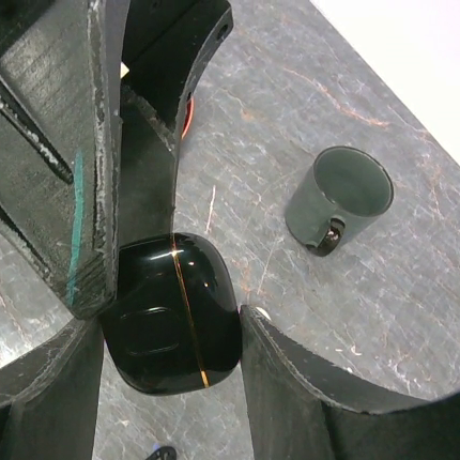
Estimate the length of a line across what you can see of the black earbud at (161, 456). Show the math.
Real span ≈ 2.7 cm
Opposite edges: (146, 458), (177, 456)
Apparent span = √((177 − 146)² + (458 − 456)²) = 31 px
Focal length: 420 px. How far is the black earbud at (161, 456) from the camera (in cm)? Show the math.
Distance from the camera = focal length × real span ÷ apparent span = 420 × 2.7 ÷ 31 = 36.6 cm
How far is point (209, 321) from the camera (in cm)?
12.9
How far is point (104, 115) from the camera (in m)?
0.101
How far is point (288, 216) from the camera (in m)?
0.491
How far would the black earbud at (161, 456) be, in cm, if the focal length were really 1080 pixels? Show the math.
Distance from the camera = focal length × real span ÷ apparent span = 1080 × 2.7 ÷ 31 = 94.1 cm
